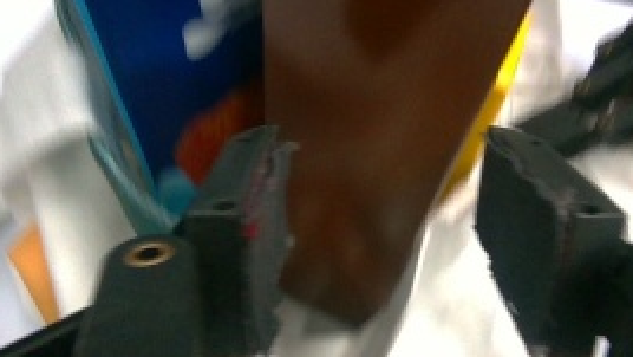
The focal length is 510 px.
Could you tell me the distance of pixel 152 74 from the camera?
0.128 m

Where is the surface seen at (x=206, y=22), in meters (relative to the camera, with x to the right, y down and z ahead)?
(-0.028, -0.041, 0.132)

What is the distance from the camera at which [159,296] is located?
6.3 centimetres

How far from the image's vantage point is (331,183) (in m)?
0.143

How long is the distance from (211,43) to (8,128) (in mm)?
57

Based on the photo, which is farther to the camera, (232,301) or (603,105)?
(603,105)

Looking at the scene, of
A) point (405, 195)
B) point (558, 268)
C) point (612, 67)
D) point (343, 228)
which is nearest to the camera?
point (558, 268)

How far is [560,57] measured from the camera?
267 mm

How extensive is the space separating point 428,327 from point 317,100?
0.086 m

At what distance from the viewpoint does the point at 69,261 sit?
0.473ft

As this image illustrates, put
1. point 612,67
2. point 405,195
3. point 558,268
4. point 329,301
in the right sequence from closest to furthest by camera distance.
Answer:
point 558,268 → point 405,195 → point 329,301 → point 612,67

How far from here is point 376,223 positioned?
15.1cm

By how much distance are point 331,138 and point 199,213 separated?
0.058m

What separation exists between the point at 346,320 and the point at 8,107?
133 millimetres

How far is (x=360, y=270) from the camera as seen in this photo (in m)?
0.173

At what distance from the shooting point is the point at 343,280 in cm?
18.1

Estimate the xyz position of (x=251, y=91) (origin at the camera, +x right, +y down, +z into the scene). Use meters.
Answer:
(-0.020, -0.028, 0.163)

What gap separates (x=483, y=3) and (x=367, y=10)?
0.074 feet

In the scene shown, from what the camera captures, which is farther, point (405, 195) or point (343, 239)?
point (343, 239)

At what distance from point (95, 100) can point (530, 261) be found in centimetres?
10.2

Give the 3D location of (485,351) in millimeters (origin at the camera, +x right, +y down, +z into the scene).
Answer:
(54, 55, 166)

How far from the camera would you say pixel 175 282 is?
6.5 cm

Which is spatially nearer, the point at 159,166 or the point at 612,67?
the point at 159,166
